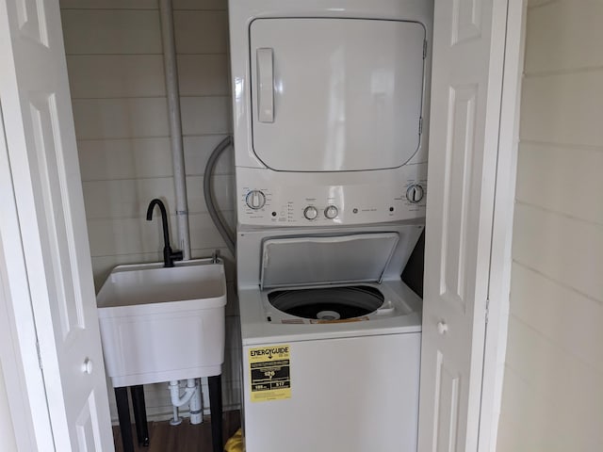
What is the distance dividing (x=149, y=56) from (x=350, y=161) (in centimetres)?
104

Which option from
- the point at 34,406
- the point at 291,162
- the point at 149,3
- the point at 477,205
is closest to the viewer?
the point at 34,406

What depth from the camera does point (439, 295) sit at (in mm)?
1505

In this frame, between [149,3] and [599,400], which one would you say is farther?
[149,3]

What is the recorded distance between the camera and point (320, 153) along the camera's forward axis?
5.51ft

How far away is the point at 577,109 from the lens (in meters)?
1.03

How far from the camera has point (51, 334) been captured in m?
1.01

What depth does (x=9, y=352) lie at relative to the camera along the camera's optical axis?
3.34 feet

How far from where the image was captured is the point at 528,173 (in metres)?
1.19

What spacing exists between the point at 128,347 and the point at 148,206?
2.17ft

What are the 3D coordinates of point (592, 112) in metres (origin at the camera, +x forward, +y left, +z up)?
(0.99, -0.57, 0.22)

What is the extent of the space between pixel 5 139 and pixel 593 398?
1251 millimetres

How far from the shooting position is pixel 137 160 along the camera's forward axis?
2.24m

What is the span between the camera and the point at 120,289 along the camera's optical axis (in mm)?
2229

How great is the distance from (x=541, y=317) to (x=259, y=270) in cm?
107

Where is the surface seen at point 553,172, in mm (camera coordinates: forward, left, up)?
(1105, -549, 116)

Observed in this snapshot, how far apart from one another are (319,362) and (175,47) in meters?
1.42

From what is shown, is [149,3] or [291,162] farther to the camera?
[149,3]

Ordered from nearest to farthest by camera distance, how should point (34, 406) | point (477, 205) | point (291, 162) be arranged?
point (34, 406) → point (477, 205) → point (291, 162)

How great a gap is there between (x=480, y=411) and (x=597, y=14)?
3.18ft

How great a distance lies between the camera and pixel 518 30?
111cm

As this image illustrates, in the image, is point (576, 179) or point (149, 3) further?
point (149, 3)

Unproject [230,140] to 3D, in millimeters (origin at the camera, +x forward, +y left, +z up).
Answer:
(2213, 310, 372)
